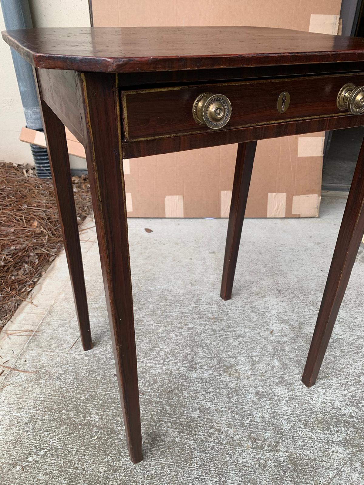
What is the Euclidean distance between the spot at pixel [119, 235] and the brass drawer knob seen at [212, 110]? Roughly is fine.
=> About 20 cm
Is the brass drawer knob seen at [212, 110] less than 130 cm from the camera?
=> Yes
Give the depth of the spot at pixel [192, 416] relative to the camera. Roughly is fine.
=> About 100 cm
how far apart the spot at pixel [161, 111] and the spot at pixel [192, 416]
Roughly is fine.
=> About 60 cm
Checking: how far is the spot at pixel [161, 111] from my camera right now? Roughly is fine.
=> About 66 cm
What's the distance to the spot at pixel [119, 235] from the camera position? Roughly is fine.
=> About 70 cm
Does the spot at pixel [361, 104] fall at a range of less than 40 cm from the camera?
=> No
